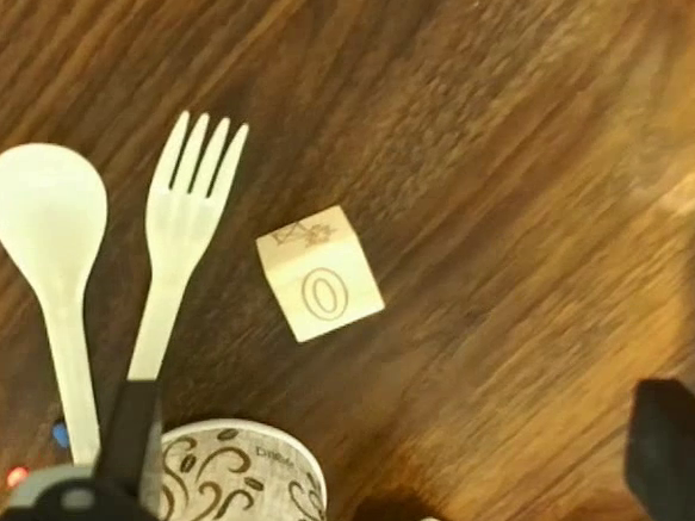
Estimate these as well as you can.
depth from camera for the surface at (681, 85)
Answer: 30.0 cm
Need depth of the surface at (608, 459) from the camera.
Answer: 37.3 cm
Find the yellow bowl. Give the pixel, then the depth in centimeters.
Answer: I can't answer that: there isn't a yellow bowl in the photo.
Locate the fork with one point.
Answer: (188, 206)
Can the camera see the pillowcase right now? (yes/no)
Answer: no
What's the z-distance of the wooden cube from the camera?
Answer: 27.5 cm
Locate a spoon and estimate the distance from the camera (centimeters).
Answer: (47, 206), 26.5 cm
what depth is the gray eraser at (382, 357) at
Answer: There isn't a gray eraser in this view.
